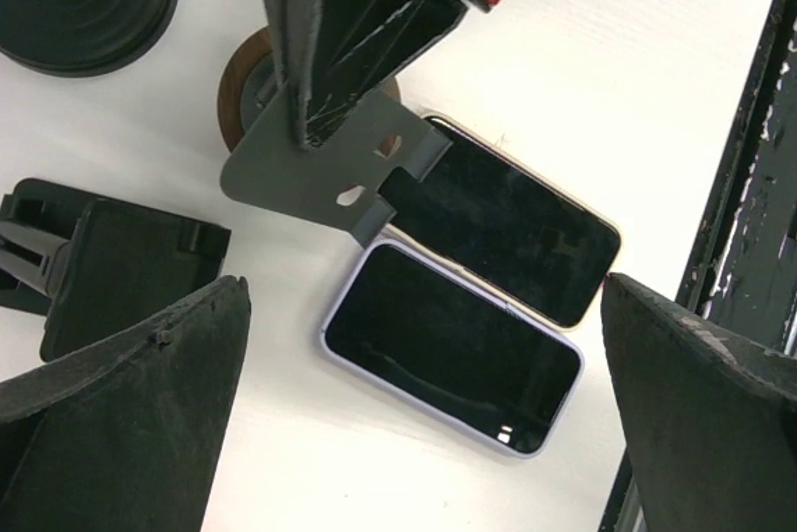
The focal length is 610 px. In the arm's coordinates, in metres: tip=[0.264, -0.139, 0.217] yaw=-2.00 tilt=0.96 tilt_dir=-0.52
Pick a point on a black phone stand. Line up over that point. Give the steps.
Black phone stand: pixel (94, 259)
Going straight down, the gripper lands at: (385, 267)
Offset right in the picture: about -0.123 m
Offset up in the picture: about 0.007 m
Picture right, in the arm's axes = (cos(yaw), sin(yaw)) = (cos(-2.00), sin(-2.00)) = (-0.416, -0.909)
Picture up, in the arm's axes = (-sin(yaw), cos(yaw)) = (0.909, -0.416)
Move = offset right * picture right + offset up * picture up = -0.123 * (-0.416, -0.909) + 0.007 * (0.909, -0.416) = (0.058, 0.109) m
Goal = tip + move = (0.264, -0.139) + (0.058, 0.109) = (0.322, -0.030) m
Distance to move = sqrt(0.058^2 + 0.109^2) = 0.123 m
Lined up before moving (within 0.02 m)? 0.123 >= 0.02, so no
